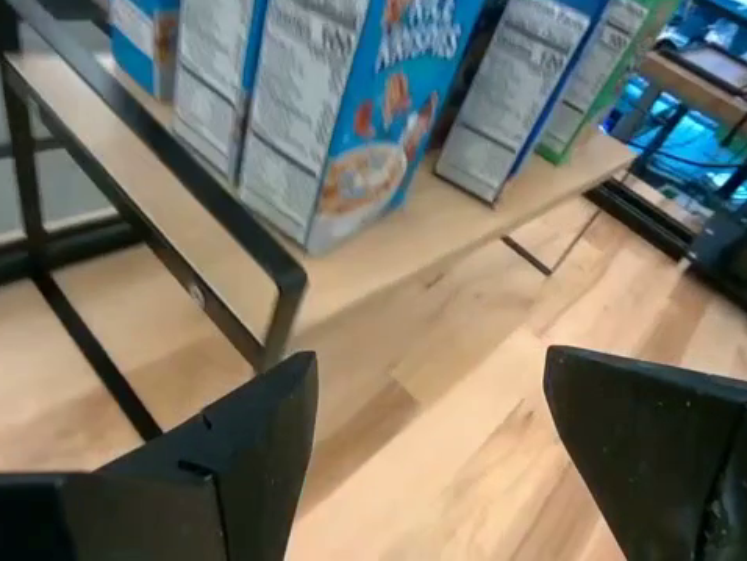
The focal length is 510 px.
Wrist image vertical direction from the gripper's centerline for the blue cereal box at pixel (x=150, y=24): Up.
the green box at pixel (x=622, y=38) vertical offset from gripper line, gripper frame: Up: 92 mm.
forward fingertip travel left to the green box at pixel (x=622, y=38): 242 mm.
the blue cereal box at pixel (x=150, y=24) lateral side relative to the gripper: Left.
fingertip-to-green box at pixel (x=622, y=38) lateral offset: Right: 135 mm.
